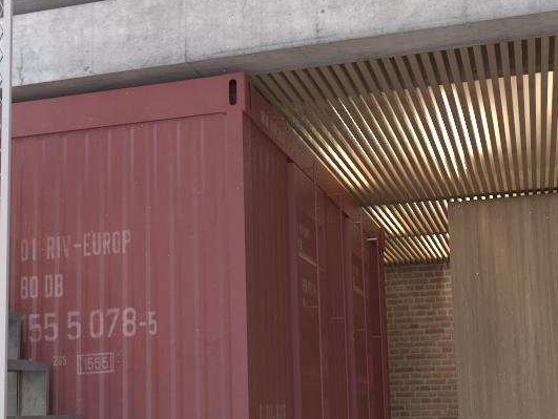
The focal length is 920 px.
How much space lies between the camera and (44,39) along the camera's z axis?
548 centimetres

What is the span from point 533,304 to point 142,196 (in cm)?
433

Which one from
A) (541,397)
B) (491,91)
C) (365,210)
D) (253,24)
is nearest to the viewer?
(253,24)

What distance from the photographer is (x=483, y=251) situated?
8.40 meters

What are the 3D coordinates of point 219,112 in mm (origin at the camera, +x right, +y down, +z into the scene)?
(-336, -535, 5192)

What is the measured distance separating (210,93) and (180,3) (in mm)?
541

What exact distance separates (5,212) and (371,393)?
490cm

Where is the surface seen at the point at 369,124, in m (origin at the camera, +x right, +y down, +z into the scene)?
(0.62, -0.58, 6.40)

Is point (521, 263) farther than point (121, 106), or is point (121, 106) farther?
point (521, 263)

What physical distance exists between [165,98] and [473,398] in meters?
4.38

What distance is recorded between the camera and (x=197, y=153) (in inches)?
205

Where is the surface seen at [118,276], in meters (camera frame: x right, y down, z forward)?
(-0.91, 0.38, 5.17)

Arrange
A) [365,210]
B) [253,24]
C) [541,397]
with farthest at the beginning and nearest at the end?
[365,210] > [541,397] > [253,24]

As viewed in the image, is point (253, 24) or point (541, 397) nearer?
point (253, 24)

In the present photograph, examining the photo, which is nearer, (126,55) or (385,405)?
(126,55)

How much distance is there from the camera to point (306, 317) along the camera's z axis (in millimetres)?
6119

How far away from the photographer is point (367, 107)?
621cm

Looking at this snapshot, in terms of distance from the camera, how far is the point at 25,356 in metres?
5.22

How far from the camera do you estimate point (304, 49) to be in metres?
5.07

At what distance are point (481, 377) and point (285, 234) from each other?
315 cm

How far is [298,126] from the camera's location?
6.45m

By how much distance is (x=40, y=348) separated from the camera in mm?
5218

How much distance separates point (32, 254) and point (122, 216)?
603 millimetres
